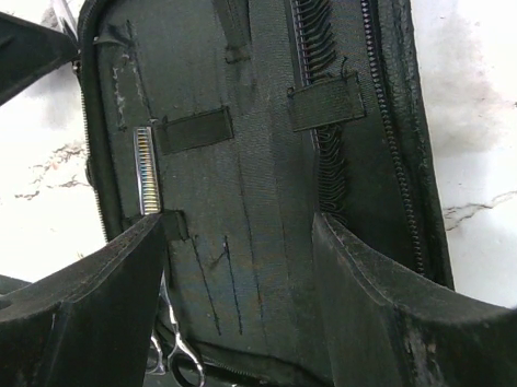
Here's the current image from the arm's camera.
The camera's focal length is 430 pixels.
Any idea how wide the strap located at column 331, row 101 is? No need to be exact.
Answer: 17 mm
What depth would a depth sensor at the camera report for the strap located at column 331, row 101?
a: 168 mm
b: 80 mm
Answer: a
